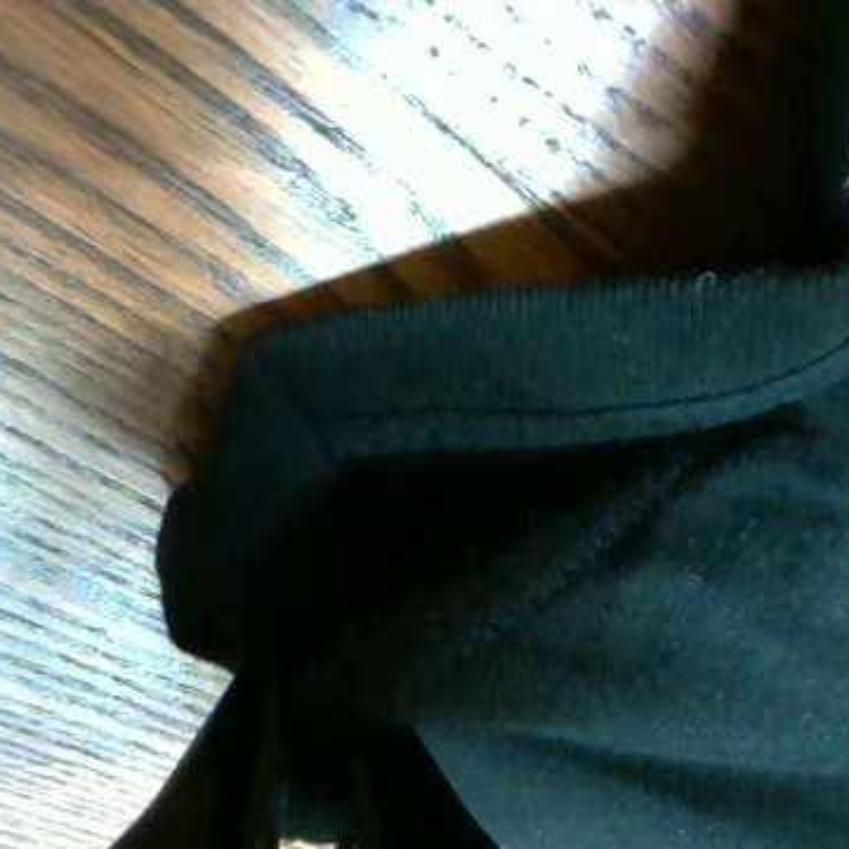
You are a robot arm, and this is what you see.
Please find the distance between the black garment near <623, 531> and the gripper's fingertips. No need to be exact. It measures 5 cm.
